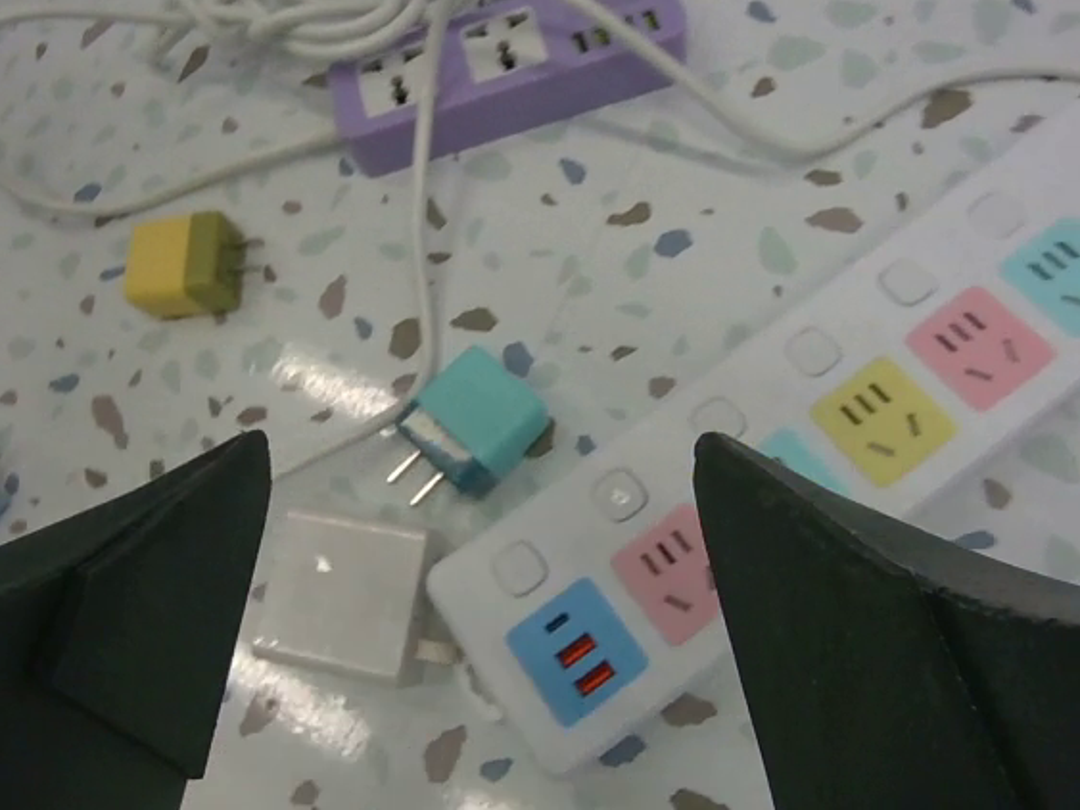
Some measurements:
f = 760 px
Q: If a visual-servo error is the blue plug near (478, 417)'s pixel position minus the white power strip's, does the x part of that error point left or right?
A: left
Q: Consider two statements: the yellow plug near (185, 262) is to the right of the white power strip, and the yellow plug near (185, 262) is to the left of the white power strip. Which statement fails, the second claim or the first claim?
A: the first claim
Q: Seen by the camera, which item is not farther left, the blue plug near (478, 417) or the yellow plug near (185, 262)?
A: the blue plug
